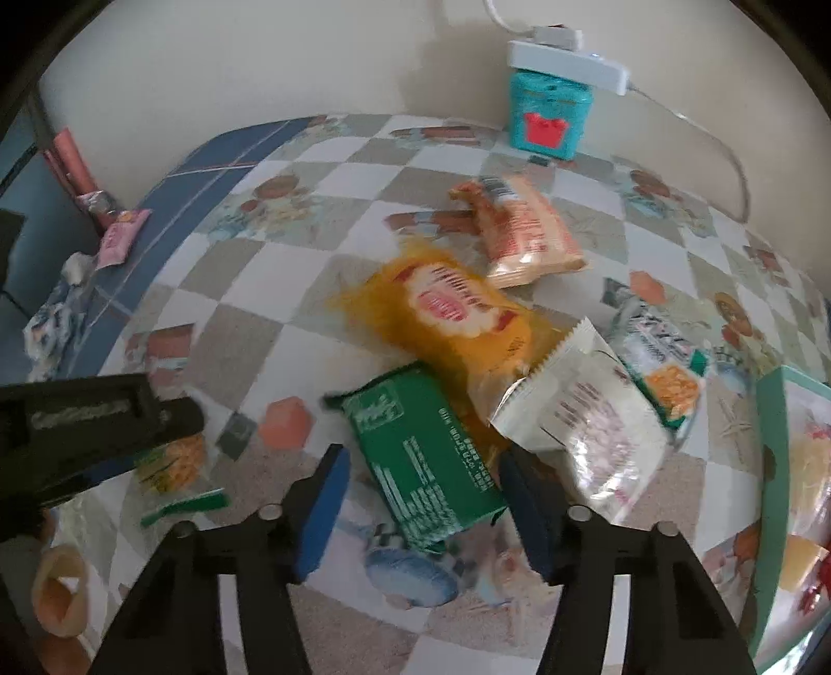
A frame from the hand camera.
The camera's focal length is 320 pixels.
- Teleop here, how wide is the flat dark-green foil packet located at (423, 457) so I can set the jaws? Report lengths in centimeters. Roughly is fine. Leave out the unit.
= 4
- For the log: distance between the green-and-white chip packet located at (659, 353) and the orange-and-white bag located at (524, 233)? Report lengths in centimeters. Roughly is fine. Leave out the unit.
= 9
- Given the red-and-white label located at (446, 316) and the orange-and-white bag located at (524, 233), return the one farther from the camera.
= orange-and-white bag
